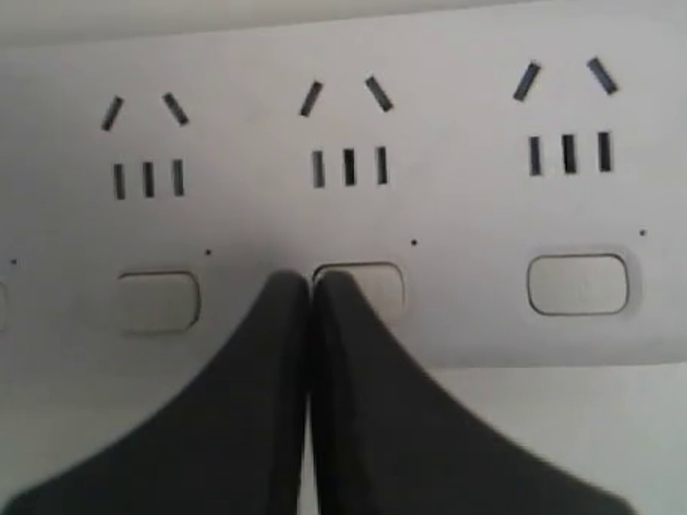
Give me the side offset to the power strip, measured from the fingertips. 0.043 m to the right
How far does the switch at (x=566, y=284) sit from the gripper fingertips? 0.054 m
Relative to the claw's center line in the wrist camera, how far up or down is the power strip? 0.020 m up
Estimate the camera's range to the power strip. 0.142 m
